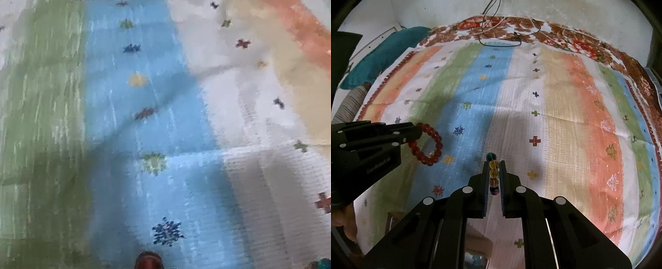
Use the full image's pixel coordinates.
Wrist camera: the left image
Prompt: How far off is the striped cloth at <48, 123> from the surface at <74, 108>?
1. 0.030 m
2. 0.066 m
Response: 1

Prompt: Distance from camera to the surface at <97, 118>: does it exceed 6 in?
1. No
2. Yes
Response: 2

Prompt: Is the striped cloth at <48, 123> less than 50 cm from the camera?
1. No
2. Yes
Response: 2

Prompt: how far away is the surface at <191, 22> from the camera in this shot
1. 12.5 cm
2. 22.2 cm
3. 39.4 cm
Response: 3

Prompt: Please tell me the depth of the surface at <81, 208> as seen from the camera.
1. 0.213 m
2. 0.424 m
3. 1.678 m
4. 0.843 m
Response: 1

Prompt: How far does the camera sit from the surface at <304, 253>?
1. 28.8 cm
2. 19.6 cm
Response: 2

